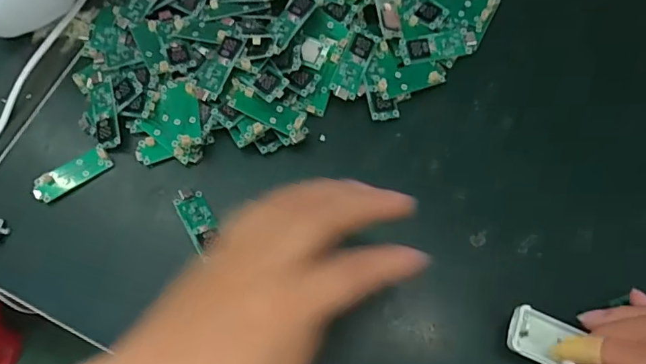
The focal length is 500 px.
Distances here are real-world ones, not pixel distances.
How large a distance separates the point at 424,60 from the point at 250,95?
0.121m

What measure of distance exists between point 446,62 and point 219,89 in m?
0.155

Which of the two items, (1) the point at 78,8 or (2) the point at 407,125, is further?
(1) the point at 78,8

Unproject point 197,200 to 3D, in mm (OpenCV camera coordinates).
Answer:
(-80, 12, 318)

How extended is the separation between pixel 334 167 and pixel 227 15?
13.1 centimetres

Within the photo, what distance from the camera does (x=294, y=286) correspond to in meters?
0.206

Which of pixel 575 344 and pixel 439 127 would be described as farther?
pixel 439 127

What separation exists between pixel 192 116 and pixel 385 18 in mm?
145

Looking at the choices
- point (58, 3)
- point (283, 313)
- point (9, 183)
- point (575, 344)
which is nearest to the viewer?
point (283, 313)

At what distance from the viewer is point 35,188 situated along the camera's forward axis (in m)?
0.325

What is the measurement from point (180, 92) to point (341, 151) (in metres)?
0.113

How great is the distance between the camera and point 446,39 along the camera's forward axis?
345 millimetres

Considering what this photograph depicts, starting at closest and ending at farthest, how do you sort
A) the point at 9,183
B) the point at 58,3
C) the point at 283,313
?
the point at 283,313
the point at 9,183
the point at 58,3

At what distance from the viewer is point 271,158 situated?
0.334 m

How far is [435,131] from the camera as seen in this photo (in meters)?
0.333

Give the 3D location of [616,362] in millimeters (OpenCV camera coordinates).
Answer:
(136, 84, 233)

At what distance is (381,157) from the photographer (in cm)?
33.2

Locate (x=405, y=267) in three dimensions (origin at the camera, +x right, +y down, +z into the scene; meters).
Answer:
(0.038, 0.039, 0.229)

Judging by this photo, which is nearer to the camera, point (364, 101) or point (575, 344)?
point (575, 344)

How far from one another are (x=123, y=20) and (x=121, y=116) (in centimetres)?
7.6

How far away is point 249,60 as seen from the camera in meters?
0.322

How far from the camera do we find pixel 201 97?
1.066ft

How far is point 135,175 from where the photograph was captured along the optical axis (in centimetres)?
33.1
